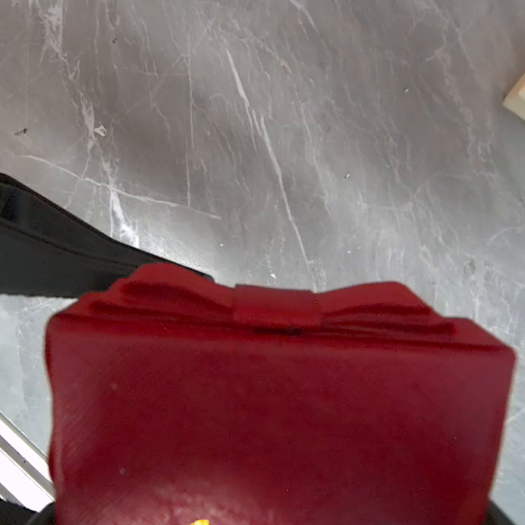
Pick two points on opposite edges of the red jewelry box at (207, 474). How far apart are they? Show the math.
Real size: about 8.0 cm
Endpoints: (53, 474), (493, 474)
Apparent size = 493 - 53 = 440 px
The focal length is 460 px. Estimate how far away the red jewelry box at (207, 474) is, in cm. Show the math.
Depth = focal length * real size / apparent size = 460 * 8.0 / 440 = 8.4 cm
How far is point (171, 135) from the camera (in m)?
0.278
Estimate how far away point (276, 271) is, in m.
0.278
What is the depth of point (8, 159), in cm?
30.1
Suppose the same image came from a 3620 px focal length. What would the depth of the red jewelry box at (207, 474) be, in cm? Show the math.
Depth = focal length * real size / apparent size = 3620 * 8.0 / 440 = 65.8 cm
